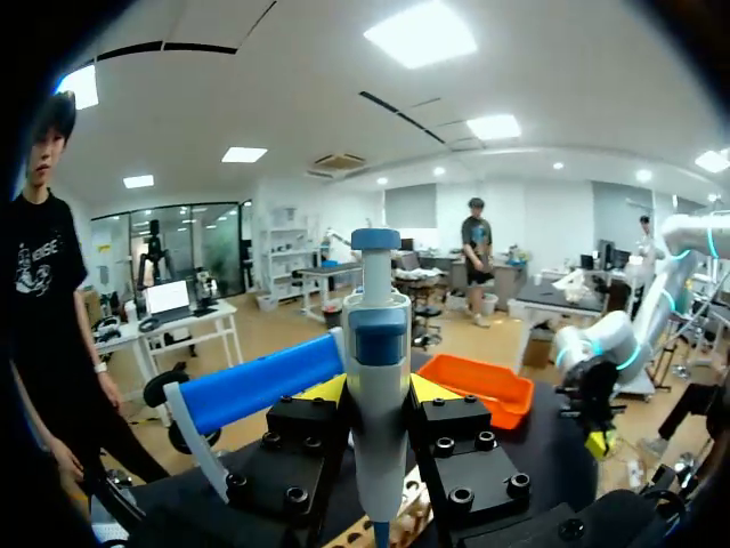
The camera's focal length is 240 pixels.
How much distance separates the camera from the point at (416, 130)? 272 cm
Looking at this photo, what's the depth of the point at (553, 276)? 269 cm
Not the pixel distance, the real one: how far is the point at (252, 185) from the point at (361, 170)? 233 cm
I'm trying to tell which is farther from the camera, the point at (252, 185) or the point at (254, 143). The point at (252, 185)
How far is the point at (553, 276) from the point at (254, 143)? 451 cm
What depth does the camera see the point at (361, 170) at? 450 cm
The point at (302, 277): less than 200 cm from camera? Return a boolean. False
